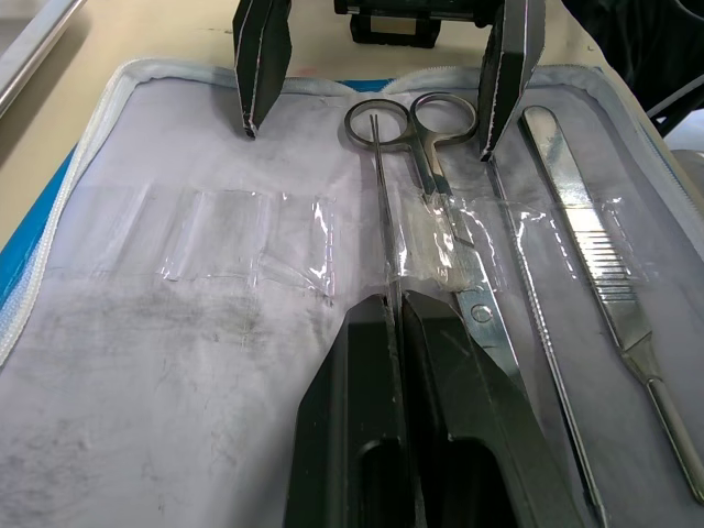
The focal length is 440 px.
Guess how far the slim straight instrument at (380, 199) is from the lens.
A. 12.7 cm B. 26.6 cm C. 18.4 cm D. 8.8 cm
A. 12.7 cm
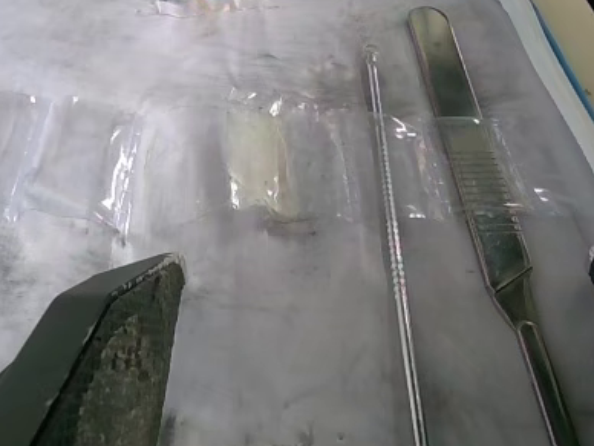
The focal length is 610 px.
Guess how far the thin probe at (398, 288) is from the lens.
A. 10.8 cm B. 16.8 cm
A. 10.8 cm
